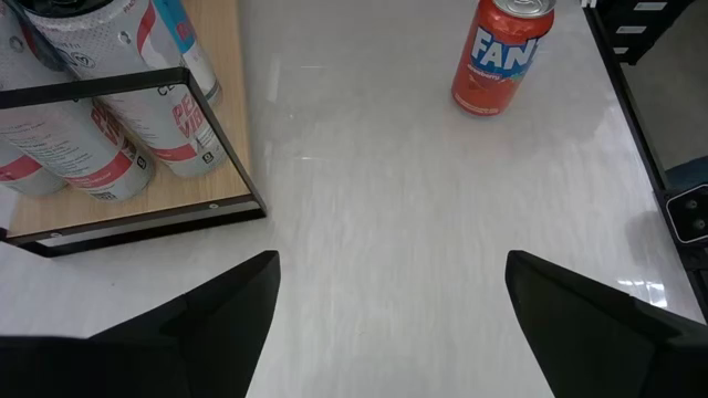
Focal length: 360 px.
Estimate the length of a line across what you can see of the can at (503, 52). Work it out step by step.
True size ≈ 6.0 cm
Endpoints: (467, 41), (531, 62)
Apparent size = √((531 − 467)² + (62 − 41)²) = 67 px
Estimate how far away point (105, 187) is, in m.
0.269
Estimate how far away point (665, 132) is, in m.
1.289
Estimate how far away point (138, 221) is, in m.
0.297
